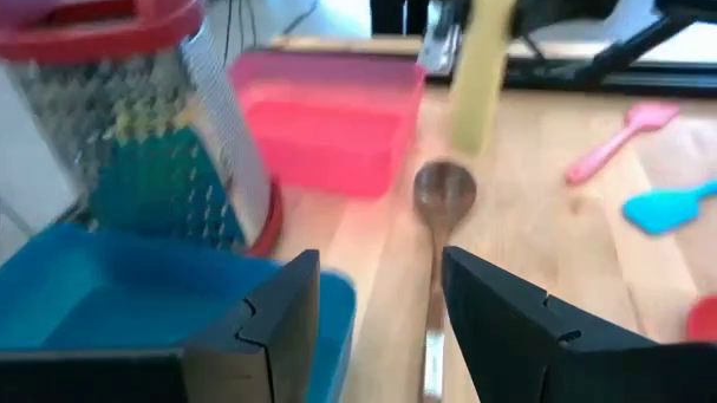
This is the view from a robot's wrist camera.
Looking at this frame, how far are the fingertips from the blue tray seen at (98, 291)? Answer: 30.7 cm
